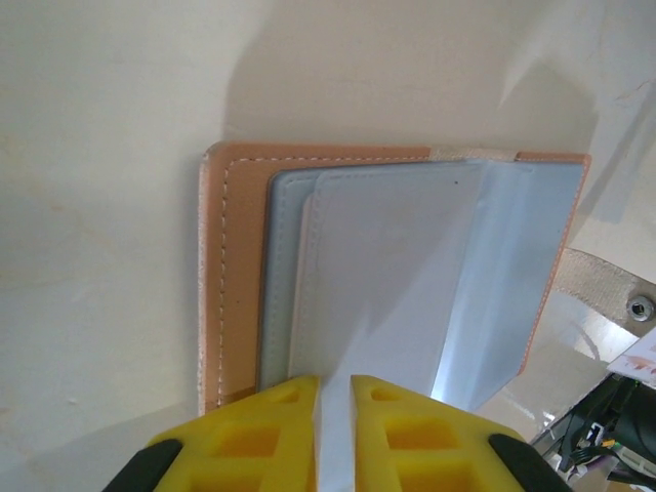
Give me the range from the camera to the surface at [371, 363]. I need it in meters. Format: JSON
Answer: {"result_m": 0.110}
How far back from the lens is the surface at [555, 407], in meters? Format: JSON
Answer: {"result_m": 0.289}
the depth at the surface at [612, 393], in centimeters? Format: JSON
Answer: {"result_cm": 37.7}
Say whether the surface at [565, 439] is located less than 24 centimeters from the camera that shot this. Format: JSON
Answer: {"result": false}
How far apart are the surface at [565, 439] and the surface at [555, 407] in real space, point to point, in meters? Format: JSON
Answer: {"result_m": 0.089}
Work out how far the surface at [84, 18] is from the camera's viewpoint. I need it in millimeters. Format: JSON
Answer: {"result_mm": 54}
